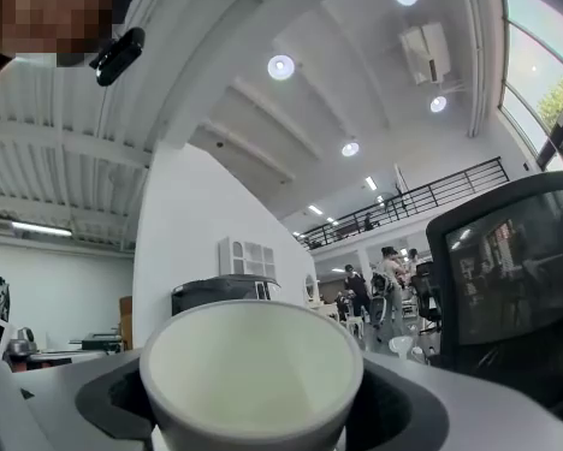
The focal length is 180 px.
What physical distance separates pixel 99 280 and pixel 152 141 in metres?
3.773

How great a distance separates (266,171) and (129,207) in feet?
19.125

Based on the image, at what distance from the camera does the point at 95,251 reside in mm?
3025

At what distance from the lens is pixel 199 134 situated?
5.587m

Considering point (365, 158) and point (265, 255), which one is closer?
point (265, 255)

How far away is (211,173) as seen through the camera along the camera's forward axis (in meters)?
3.096

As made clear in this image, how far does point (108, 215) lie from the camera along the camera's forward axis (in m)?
2.593

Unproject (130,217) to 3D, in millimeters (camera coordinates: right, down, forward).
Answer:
(-2512, -237, 2464)

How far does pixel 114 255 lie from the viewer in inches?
131.01

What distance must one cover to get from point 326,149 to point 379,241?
13.499ft

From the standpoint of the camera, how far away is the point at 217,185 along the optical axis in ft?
10.174

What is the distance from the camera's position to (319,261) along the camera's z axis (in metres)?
7.037

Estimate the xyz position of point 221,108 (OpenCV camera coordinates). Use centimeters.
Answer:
(-176.2, -382.6, 531.2)

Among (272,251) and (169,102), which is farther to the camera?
(272,251)

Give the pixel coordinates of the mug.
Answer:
(252, 420)

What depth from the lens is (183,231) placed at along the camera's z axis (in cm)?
142.9

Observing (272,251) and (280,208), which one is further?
(280,208)

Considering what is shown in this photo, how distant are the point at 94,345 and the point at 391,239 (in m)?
7.387
